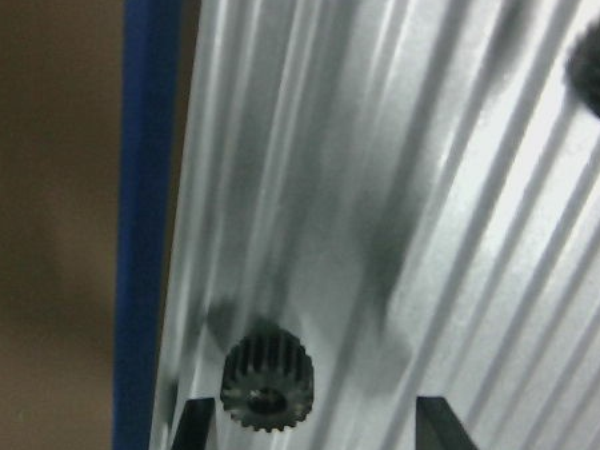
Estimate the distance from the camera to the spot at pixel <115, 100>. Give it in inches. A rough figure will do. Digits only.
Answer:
5
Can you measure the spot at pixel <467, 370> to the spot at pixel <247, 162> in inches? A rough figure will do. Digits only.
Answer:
3
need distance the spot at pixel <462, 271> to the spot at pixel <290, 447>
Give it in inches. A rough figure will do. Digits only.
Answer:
3
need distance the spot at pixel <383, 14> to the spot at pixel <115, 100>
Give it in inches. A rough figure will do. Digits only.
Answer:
2
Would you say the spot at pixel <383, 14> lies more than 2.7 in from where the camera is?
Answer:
yes
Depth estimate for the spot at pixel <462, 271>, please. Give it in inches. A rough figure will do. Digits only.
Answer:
6
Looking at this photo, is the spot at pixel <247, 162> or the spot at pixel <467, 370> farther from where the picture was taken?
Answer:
spot at pixel <467, 370>
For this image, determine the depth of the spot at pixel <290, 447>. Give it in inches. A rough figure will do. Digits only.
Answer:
7
